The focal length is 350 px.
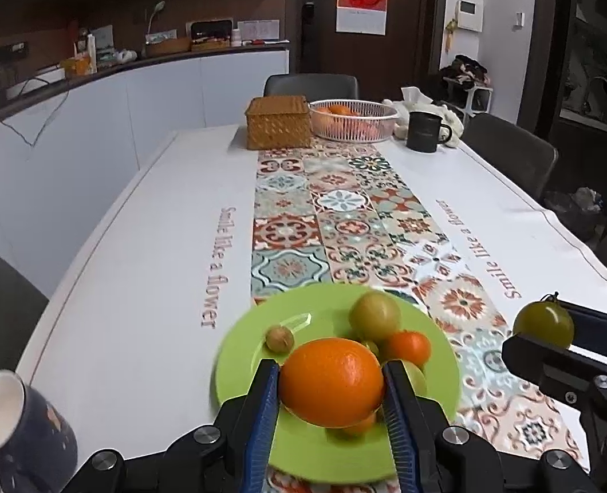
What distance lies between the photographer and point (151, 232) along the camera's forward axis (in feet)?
1.735

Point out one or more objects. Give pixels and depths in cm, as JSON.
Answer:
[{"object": "yellow-green fruit", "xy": [374, 315], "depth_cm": 30.8}, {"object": "black mug", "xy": [425, 131], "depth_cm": 81.8}, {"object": "green plate", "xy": [243, 355], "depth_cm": 30.8}, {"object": "wicker box", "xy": [277, 122], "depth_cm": 80.6}, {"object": "small brown fruit", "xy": [279, 337], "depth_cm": 31.1}, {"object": "tomato", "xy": [543, 325], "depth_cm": 11.2}]

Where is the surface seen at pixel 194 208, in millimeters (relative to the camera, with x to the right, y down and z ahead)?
(-189, -68, 590)

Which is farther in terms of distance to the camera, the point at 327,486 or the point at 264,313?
the point at 264,313

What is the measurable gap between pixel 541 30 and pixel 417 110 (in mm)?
1201

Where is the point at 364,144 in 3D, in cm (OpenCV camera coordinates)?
(15.3, -26.5, 87.4)

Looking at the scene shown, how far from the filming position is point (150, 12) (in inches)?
63.00

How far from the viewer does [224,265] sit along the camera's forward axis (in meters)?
0.451

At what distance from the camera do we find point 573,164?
1692 mm

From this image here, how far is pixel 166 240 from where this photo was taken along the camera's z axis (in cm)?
50.8

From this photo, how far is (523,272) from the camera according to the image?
43.2cm

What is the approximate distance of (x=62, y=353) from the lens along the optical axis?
322mm

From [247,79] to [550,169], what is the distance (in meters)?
1.522

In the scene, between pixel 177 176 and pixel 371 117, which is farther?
pixel 371 117

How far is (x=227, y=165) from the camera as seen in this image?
0.760 meters

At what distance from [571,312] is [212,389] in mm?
286

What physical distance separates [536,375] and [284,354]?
0.246 meters

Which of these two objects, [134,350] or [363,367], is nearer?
[363,367]
